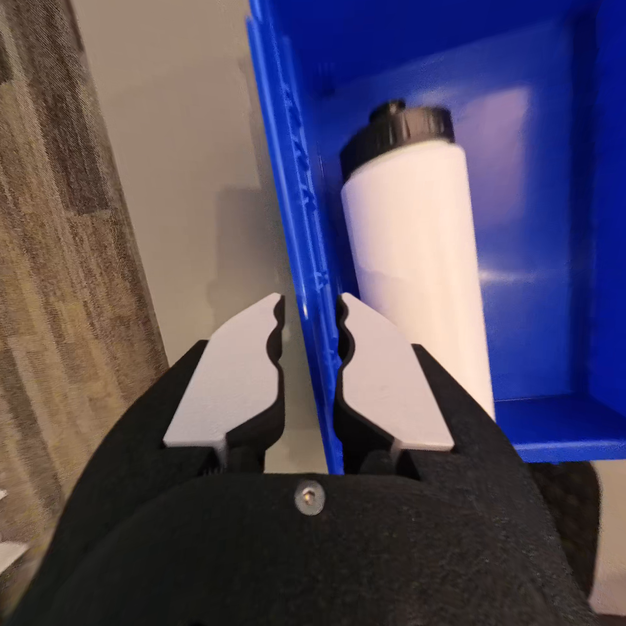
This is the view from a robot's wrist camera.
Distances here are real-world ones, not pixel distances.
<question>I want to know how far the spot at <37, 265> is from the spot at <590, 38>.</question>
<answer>approximately 1645 millimetres</answer>
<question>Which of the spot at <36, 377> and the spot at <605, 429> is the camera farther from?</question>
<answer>the spot at <36, 377></answer>
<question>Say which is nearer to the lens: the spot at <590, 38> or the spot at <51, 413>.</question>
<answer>the spot at <590, 38></answer>
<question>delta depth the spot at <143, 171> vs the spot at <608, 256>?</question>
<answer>approximately 46 millimetres</answer>
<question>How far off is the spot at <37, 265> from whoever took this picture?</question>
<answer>approximately 1113 millimetres</answer>
